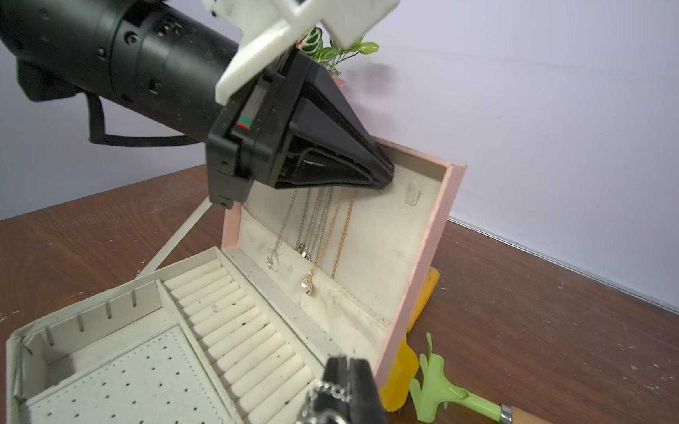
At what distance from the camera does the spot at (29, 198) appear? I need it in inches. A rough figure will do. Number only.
20

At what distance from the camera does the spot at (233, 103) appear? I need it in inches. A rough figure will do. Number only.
5

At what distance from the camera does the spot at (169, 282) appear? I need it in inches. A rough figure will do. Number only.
12

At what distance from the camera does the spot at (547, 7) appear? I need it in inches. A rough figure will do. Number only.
16

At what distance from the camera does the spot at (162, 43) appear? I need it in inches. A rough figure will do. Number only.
5

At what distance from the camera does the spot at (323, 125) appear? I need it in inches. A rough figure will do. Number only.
6

